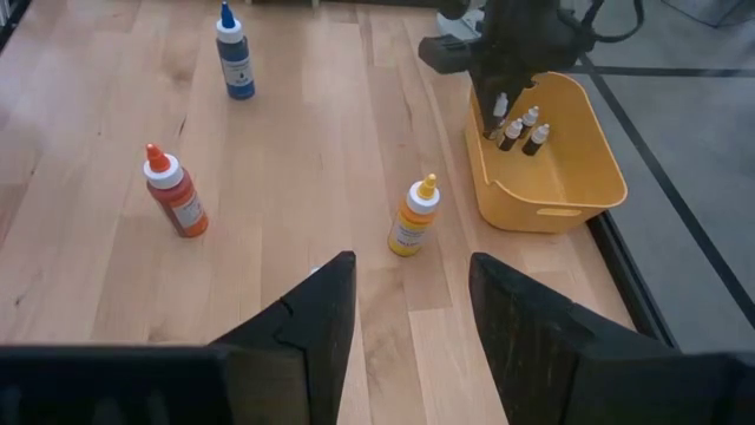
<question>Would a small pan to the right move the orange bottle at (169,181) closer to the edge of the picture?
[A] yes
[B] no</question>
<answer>A</answer>
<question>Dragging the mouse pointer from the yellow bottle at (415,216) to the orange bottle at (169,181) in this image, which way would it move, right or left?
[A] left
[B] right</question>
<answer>A</answer>
